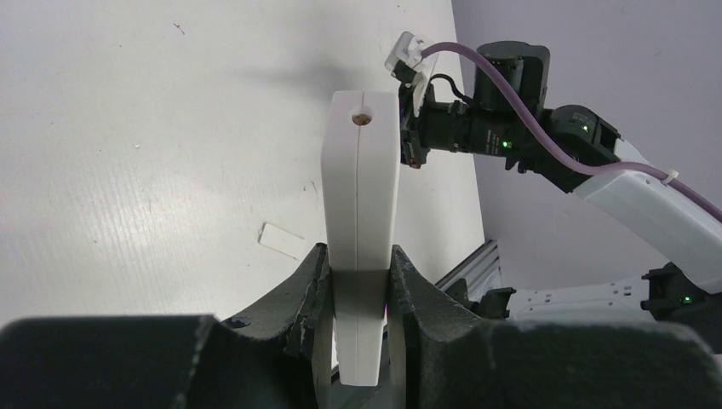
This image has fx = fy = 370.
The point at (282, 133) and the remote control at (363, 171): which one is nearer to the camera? the remote control at (363, 171)
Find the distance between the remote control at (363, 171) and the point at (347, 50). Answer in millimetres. about 473 millimetres
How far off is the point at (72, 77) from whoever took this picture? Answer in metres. about 0.274 metres
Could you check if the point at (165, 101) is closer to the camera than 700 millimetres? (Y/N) Y
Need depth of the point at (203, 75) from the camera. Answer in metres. about 0.353 metres
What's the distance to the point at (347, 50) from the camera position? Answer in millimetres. about 513 millimetres
